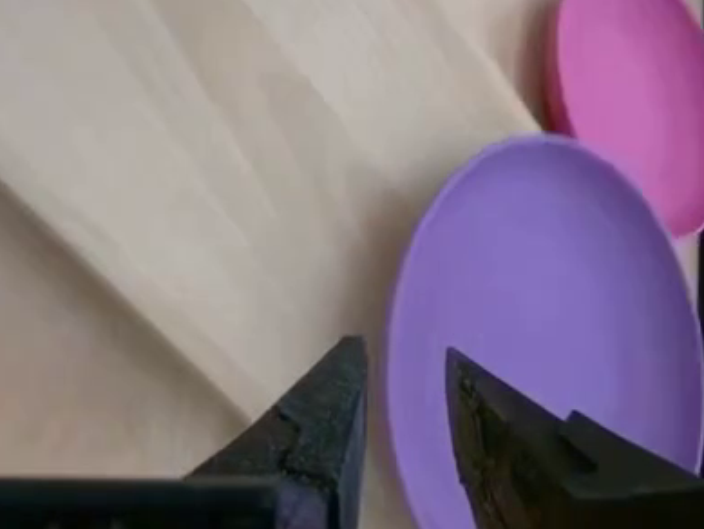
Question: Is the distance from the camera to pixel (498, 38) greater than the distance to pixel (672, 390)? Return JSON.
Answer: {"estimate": true}

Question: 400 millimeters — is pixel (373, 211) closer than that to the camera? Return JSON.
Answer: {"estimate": true}

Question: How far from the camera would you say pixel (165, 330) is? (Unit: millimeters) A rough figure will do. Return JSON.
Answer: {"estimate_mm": 180}

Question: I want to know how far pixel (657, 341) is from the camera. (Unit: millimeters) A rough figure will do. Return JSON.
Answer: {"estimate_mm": 293}

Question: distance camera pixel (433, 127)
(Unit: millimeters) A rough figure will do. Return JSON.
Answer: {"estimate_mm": 252}

